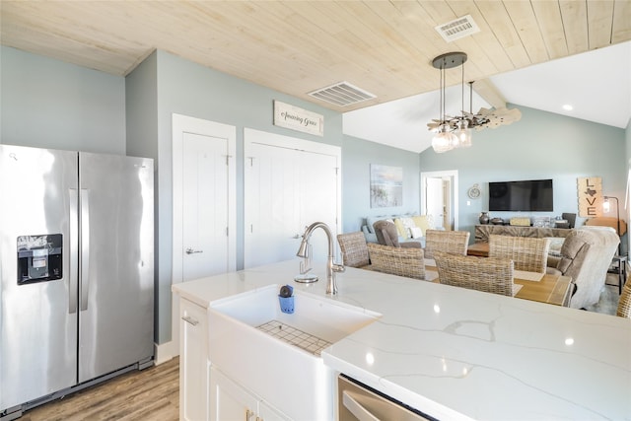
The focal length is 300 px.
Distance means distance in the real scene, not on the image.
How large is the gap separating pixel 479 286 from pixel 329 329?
1002 millimetres

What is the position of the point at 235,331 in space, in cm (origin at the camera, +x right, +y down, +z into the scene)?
(-33, 50, 122)

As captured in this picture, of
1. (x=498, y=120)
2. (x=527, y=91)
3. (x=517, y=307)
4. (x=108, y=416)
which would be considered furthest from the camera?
(x=527, y=91)

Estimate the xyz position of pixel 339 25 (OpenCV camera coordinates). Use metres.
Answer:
(0.18, -1.38, 2.23)

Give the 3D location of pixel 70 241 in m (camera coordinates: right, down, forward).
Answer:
(-1.75, 0.22, 2.13)

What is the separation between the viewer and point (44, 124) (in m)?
2.66

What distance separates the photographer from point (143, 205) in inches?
97.3

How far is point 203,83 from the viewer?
9.45 ft

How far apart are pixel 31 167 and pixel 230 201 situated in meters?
1.50

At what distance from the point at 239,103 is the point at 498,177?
6645 mm

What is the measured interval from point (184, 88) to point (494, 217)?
7.15 meters

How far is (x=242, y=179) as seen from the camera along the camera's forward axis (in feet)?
10.5

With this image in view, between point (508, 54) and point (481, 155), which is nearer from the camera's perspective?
point (508, 54)

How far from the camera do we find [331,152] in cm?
426

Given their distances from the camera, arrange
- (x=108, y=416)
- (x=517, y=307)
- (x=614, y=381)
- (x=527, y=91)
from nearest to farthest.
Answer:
(x=614, y=381) → (x=517, y=307) → (x=108, y=416) → (x=527, y=91)

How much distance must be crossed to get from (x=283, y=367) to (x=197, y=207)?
2.14m

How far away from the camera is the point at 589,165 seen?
609 centimetres

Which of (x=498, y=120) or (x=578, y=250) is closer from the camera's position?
(x=578, y=250)

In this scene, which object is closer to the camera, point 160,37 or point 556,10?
point 556,10

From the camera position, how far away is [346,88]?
3449 mm

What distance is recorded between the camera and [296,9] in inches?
79.8

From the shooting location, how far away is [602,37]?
7.73 feet

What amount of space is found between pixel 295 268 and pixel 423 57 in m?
2.23
